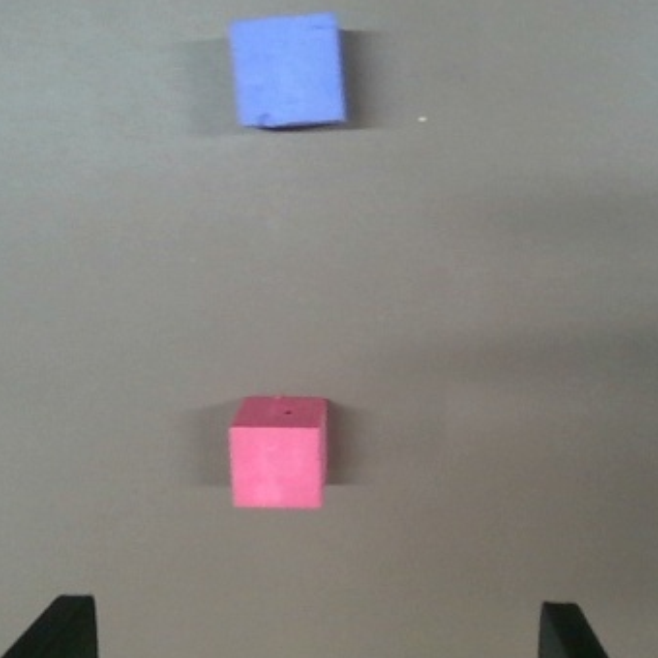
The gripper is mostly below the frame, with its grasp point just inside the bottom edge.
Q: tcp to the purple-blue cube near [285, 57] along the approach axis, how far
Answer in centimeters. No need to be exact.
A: 29cm
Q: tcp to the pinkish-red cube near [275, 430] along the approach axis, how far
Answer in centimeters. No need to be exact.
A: 34cm
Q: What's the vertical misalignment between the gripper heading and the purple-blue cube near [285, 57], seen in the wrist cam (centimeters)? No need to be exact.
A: 21cm up
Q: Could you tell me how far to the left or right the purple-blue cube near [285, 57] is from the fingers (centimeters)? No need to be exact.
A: 4cm to the left
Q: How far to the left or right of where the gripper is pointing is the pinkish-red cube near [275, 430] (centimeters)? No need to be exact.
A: 5cm to the left
